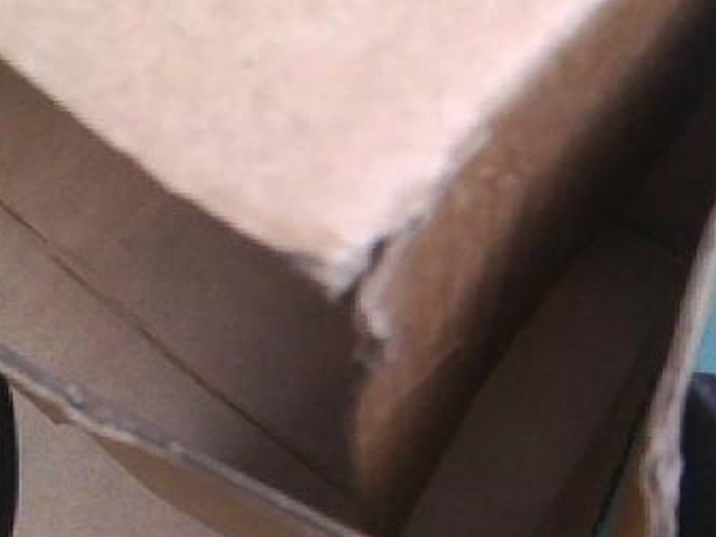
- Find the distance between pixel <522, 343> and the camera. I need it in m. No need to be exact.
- 0.27 m
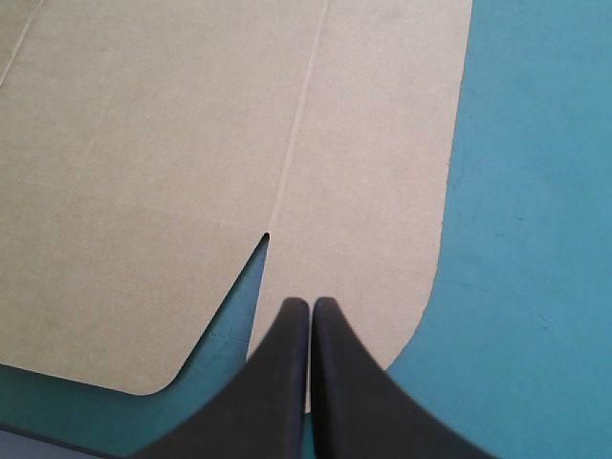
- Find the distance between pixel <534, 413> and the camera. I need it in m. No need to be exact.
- 0.26 m
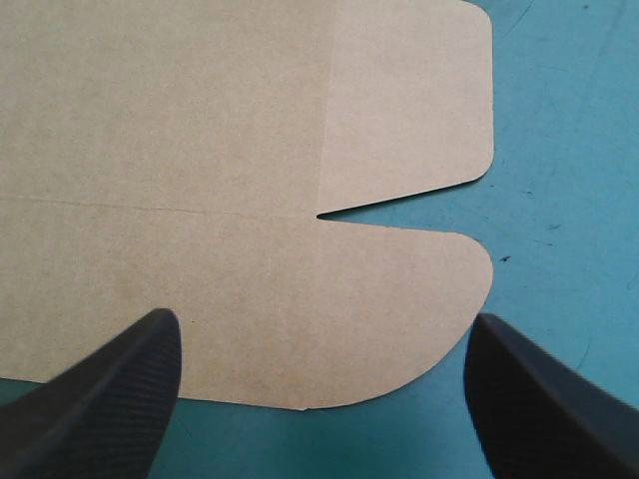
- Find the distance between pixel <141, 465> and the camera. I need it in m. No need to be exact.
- 0.10 m
